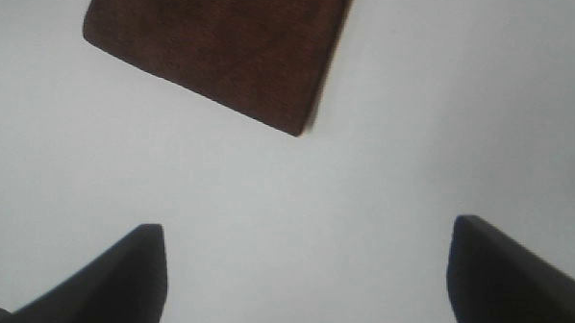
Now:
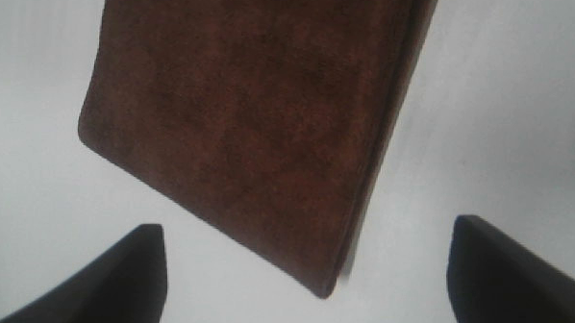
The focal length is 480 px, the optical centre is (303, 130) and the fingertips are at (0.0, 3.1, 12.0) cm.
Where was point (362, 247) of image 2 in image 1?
[324, 99]
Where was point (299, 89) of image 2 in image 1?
out of view
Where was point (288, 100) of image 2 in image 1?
out of view
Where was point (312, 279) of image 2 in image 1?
[289, 121]
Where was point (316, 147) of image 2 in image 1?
[294, 26]
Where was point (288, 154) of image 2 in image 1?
[271, 33]
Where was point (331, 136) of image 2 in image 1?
[305, 17]
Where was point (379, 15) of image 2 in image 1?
out of view
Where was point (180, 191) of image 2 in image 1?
[179, 69]
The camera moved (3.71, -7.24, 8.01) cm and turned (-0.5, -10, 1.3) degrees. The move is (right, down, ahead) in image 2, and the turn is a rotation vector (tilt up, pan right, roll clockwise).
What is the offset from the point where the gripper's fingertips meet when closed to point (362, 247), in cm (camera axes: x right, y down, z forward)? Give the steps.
In image 1: (324, 99)
Lens distortion: small
Without the rotation = (324, 99) rotated by (0.5, 10, -1.3) degrees = (409, 93)
Parallax in y = 93 - 247 = -154 px
Pixels from centre = 93 - 130 = -37 px
Depth = (focal length × move down - pixels from centre × move ahead) / parallax = (480 × (-7.24) - (-37) × 8.01) / (-154) = (-3475.2 - (-296.37)) / (-154) = -3178.83 / (-154) = 20.6 cm
Right of the camera = (x - centre x) × depth / focal length = (362 - 303) × 20.6 / 480 = 2.5 cm
Down from the camera = (y - centre y) × depth / focal length = (247 - 130) × 20.6 / 480 = 5.0 cm
Offset = (right, down, depth) - fingertips = (2.5, 5.0, 20.6) - (0.0, 3.1, 12.0) = (2.5, 1.9, 8.6) cm
Between the fingers? no
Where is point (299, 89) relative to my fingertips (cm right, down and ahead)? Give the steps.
In image 1: out of view, so can't triangulate
Depth ≈ 20.5 cm
Right of the camera = (x - centre x) × depth / focal length = (299 - 303) × 20.5 / 480 = -0.2 cm
Down from the camera = (y - centre y) × depth / focal length = (89 - 130) × 20.5 / 480 = -1.8 cm
Offset = (right, down, depth) - fingertips = (-0.2, -1.8, 20.5) - (0.0, 3.1, 12.0) = (-0.2, -4.9, 8.5) cm
Between the fingers? no
